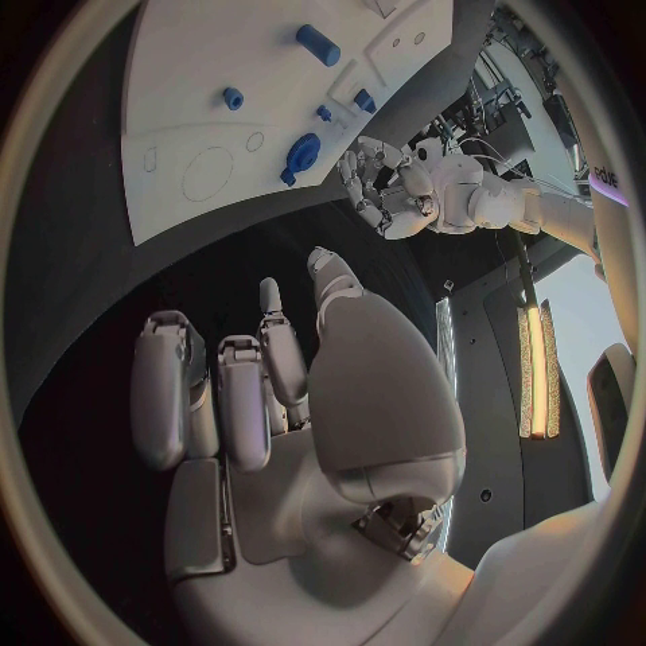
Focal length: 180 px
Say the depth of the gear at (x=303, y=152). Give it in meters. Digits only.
0.227
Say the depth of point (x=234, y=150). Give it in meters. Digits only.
0.154
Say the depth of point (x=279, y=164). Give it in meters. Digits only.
0.233
